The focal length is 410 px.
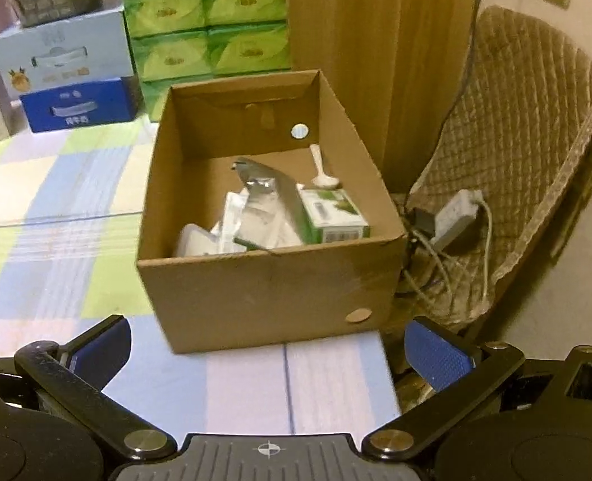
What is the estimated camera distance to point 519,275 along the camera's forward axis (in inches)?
32.55

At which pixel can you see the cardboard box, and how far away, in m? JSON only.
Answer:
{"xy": [270, 291], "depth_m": 0.334}

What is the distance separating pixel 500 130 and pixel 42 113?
34.40 inches

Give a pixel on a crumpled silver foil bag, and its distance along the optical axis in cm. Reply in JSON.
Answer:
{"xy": [264, 190], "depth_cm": 42.0}

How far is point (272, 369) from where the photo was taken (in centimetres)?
38.1

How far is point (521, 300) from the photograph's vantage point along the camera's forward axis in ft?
2.688

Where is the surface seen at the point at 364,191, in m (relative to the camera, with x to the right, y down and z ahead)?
(0.072, -0.051, 0.433)

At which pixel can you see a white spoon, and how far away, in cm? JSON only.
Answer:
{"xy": [320, 170], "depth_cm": 57.1}

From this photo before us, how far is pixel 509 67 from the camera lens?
666mm

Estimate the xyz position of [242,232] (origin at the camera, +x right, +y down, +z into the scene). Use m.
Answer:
(-0.049, -0.008, 0.385)

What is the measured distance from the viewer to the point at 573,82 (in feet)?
1.674

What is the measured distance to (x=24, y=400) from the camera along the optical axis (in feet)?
0.234

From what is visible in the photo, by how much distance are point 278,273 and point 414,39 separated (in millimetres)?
742

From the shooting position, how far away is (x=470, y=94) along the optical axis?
0.801m

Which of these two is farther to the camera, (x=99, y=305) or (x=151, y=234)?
(x=99, y=305)

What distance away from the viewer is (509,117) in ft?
2.278

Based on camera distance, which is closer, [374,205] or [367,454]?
[367,454]

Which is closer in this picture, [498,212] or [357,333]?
[357,333]

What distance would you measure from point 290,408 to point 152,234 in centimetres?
19.8

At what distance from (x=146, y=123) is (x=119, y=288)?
1.214 ft
